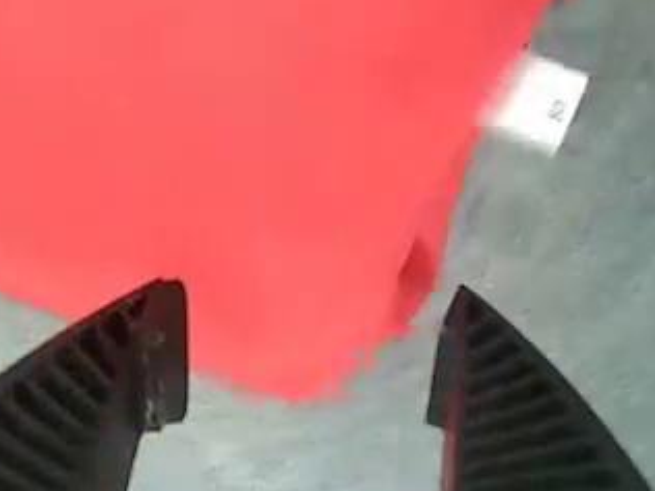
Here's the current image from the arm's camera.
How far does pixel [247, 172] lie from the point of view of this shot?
0.213 metres
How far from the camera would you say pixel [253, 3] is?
0.195 metres
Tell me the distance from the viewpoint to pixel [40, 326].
0.233 metres
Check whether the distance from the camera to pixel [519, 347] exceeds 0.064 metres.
Yes
